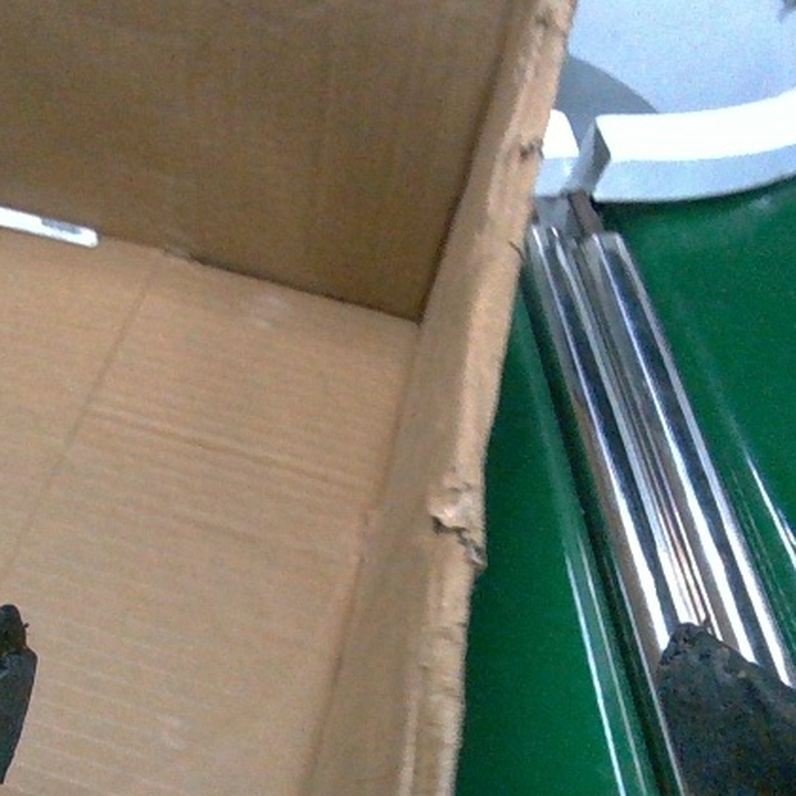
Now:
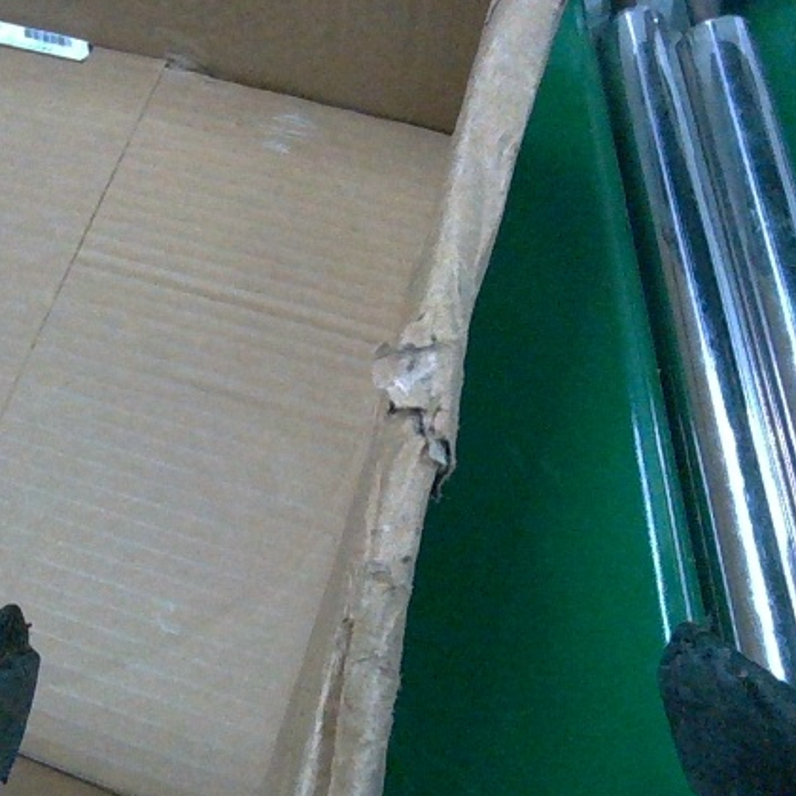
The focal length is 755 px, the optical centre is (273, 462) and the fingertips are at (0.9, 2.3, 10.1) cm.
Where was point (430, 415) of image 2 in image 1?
[469, 532]
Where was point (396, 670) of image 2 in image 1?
[461, 698]
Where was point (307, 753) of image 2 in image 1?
[401, 759]
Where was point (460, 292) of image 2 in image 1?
[478, 454]
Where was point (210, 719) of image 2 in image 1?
out of view
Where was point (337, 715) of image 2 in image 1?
[421, 732]
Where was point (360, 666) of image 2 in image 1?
[437, 696]
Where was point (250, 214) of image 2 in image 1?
[238, 378]
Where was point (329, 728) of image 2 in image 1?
[417, 741]
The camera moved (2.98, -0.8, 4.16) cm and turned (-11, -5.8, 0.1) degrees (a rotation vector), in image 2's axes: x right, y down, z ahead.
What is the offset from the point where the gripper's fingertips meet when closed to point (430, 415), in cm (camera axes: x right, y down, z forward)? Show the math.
Match in image 1: (469, 532)
Lens distortion: small
Without the rotation = (469, 532) rotated by (11, 5.8, -0.1) degrees = (553, 386)
Disparity in x = 553 - 430 = 123 px
Pixels from centre = 553 - 273 = 280 px
Depth = (focal length * move right - pixels from centre * move ahead) / disparity = (755 * 2.98 - 280 * 4.16) / 123 = (2249.9 - 1164.8) / 123 = 1085.1 / 123 = 8.8 cm
Right of the camera = (x - centre x) * depth / focal length = (430 - 273) * 8.8 / 755 = 1.8 cm
Down from the camera = (y - centre y) * depth / focal length = (415 - 462) * 8.8 / 755 = -0.5 cm
From the fingertips = (right, down, depth) - fingertips = (1.8, -0.5, 8.8) - (0.9, 2.3, 10.1) = (0.9, -2.8, -1.3) cm
Between the fingers? no
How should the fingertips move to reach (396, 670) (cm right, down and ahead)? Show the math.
Match in image 1: (461, 698)
Lens distortion: small
Without the rotation = (461, 698) rotated by (11, 5.8, -0.1) degrees = (536, 550)
Disparity in x = 536 - 396 = 140 px
Pixels from centre = 536 - 273 = 263 px
Depth = (focal length * move right - pixels from centre * move ahead) / disparity = (755 * 2.98 - 263 * 4.16) / 140 = (2249.9 - 1094.08) / 140 = 1155.82 / 140 = 8.3 cm
Right of the camera = (x - centre x) * depth / focal length = (396 - 273) * 8.3 / 755 = 1.4 cm
Down from the camera = (y - centre y) * depth / focal length = (670 - 462) * 8.3 / 755 = 2.3 cm
From the fingertips = (right, down, depth) - fingertips = (1.4, 2.3, 8.3) - (0.9, 2.3, 10.1) = (0.5, 0.0, -1.8) cm
Between the fingers? yes
